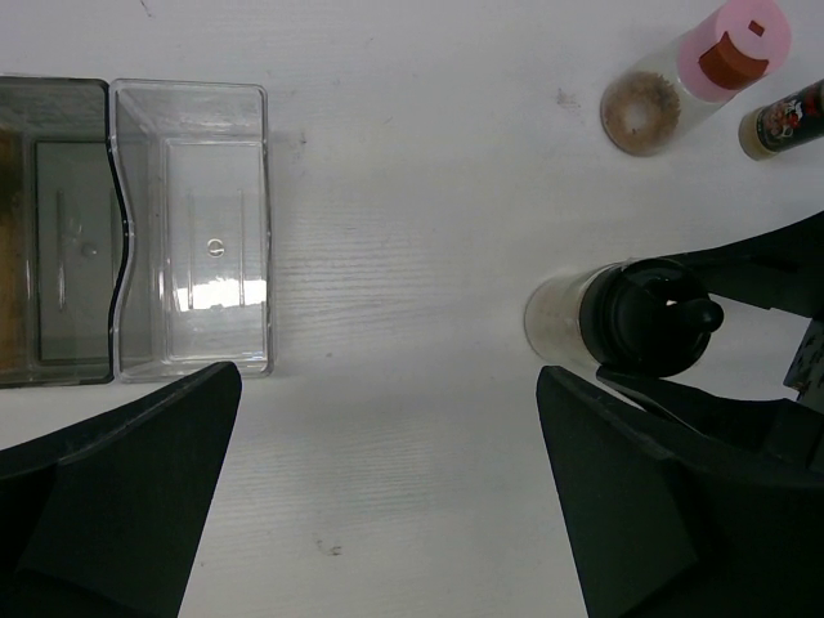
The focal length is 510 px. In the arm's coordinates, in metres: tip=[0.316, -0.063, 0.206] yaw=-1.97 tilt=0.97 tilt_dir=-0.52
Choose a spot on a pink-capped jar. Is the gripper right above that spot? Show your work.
Pink-capped jar: at (721, 50)
Where the gripper would land: (351, 364)
Offset right in the image ≈ 0.189 m
Offset up in the image ≈ 0.169 m
Image right, in the arm's axes = (cos(yaw), sin(yaw)) = (cos(-1.97), sin(-1.97)) = (-0.389, -0.921)
Image up, in the arm's axes = (-sin(yaw), cos(yaw)) = (0.921, -0.389)
Move = offset right × image right + offset up × image up = 0.189 × (-0.389, -0.921) + 0.169 × (0.921, -0.389) = (0.082, -0.240) m
Target = tip + move = (0.316, -0.063) + (0.082, -0.240) = (0.398, -0.303) m
Distance to move = √(0.082² + (-0.240)²) = 0.254 m
Lined up (within 0.02 m)? 0.254 ≥ 0.02, so no
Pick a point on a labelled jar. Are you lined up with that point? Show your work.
Labelled jar: at (787, 116)
Where the gripper would land: (351, 364)
Offset right in the image ≈ 0.297 m
Offset up in the image ≈ 0.171 m
Image right, in the arm's axes = (cos(yaw), sin(yaw)) = (cos(-1.97), sin(-1.97)) = (-0.389, -0.921)
Image up, in the arm's axes = (-sin(yaw), cos(yaw)) = (0.921, -0.389)
Move = offset right × image right + offset up × image up = 0.297 × (-0.389, -0.921) + 0.171 × (0.921, -0.389) = (0.042, -0.340) m
Target = tip + move = (0.316, -0.063) + (0.042, -0.340) = (0.358, -0.403) m
Distance to move = √(0.042² + (-0.340)²) = 0.343 m
Lined up (within 0.02 m)? 0.343 ≥ 0.02, so no
